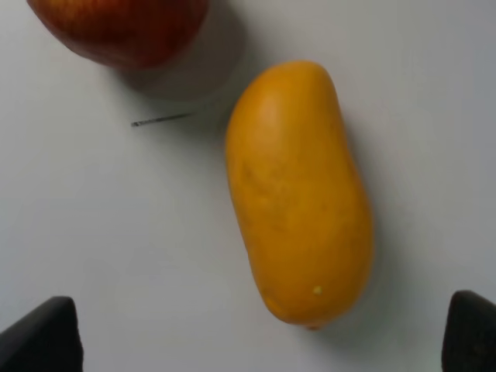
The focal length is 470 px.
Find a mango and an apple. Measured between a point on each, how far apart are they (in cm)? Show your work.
Mango: pixel (298, 194), depth ≈ 20.4 cm
Apple: pixel (120, 29), depth ≈ 19.3 cm
Gap across the image ≈ 10.0 cm
Depth gap = 20.4 − 19.3 = 1.1 cm
Total distance = √(gap across the image² + depth gap²) = √(10.0² + 1.1²) = 10.1 cm
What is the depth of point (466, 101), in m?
0.25
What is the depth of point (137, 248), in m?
0.27
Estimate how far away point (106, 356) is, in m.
0.12
